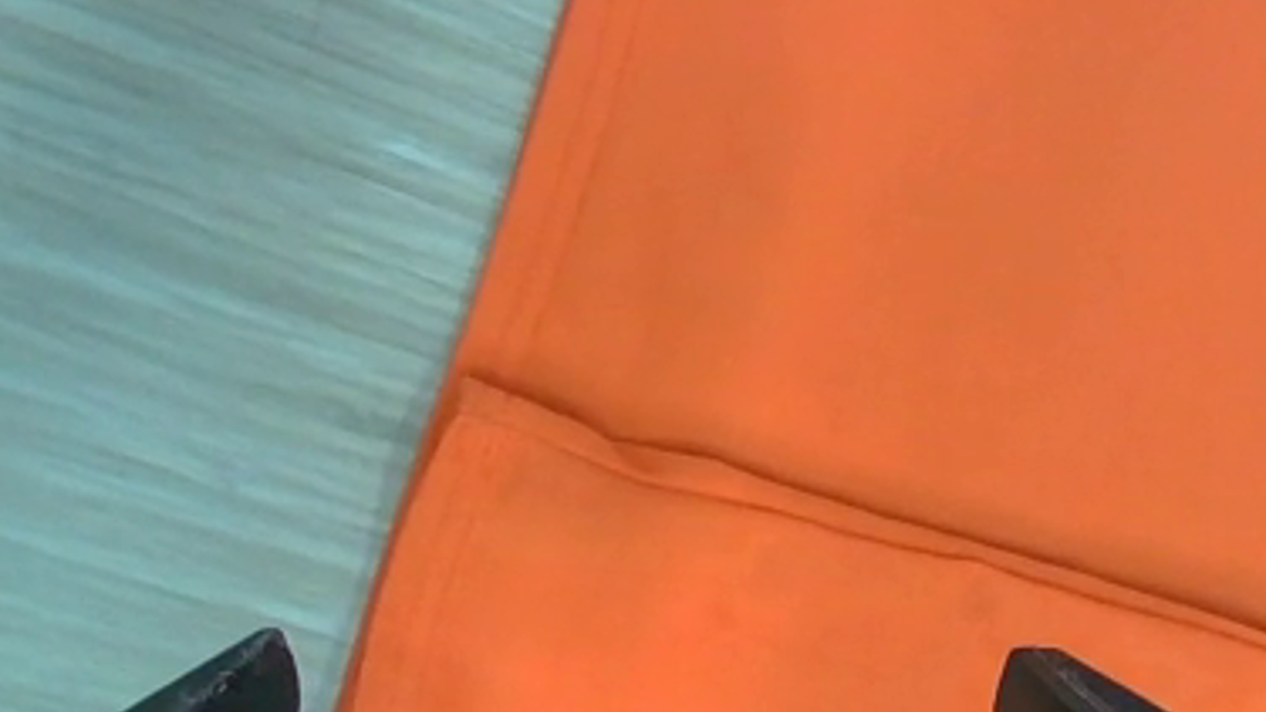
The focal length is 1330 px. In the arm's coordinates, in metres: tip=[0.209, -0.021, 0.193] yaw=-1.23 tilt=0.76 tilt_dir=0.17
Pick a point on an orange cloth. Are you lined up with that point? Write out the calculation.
Orange cloth: at (1139, 194)
Going straight down, the gripper lands at: (546, 480)
Error right in the picture ≈ 0.152 m
Error up in the picture ≈ 0.072 m
Picture right, in the arm's axes = (cos(yaw), sin(yaw)) = (cos(-1.23), sin(-1.23)) = (0.334, -0.942)
Picture up, in the arm's axes = (-sin(yaw), cos(yaw)) = (0.942, 0.334)
Move = error right · picture right + error up · picture up = 0.152 · (0.334, -0.942) + 0.072 · (0.942, 0.334) = (0.119, -0.119) m
Goal = tip + move = (0.209, -0.021) + (0.119, -0.119) = (0.328, -0.140) m
Distance to move = √(0.119² + (-0.119)²) = 0.168 m
Lined up (within 0.02 m)? 0.168 ≥ 0.02, so no
